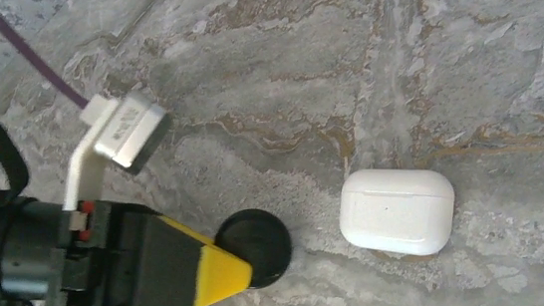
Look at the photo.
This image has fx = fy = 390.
**Question:** Determine whether the white charging case at (396, 210) is narrower than 35 mm.
**Answer:** no

**Question:** Camera distance of the white charging case at (396, 210) (millimetres)? No need to be exact.
**Answer:** 203

